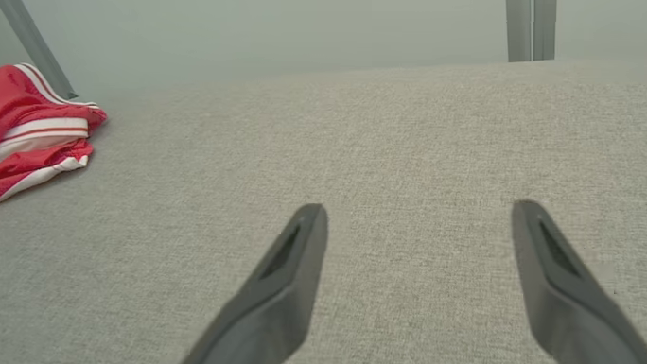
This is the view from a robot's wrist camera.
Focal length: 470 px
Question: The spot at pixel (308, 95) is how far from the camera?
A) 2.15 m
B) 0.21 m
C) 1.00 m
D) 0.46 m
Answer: D)

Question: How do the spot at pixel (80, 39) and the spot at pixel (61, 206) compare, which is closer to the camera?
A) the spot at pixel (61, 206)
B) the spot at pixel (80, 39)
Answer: A)

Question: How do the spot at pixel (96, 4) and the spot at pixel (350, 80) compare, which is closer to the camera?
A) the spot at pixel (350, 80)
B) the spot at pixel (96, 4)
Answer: A)

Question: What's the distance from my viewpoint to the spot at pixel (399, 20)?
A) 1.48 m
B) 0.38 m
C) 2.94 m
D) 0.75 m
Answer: D)

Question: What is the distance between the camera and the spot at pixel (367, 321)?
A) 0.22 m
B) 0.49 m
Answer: A)

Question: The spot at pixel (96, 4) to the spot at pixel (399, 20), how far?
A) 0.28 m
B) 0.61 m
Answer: B)

